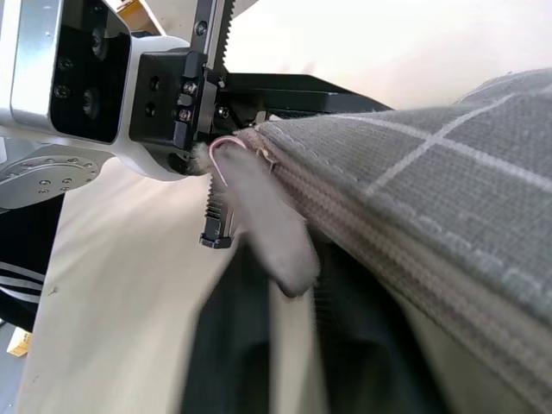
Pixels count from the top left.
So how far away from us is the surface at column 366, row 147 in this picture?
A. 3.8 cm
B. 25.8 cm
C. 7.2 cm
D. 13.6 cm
C
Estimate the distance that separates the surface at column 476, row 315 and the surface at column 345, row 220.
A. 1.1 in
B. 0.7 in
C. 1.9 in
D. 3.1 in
A
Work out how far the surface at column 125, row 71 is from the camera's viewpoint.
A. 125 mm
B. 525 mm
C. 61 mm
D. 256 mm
A
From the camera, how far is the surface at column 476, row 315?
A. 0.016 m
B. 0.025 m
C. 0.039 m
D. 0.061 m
D
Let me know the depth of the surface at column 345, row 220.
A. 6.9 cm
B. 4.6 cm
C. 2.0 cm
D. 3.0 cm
A
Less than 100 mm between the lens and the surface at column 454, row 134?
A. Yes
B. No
A
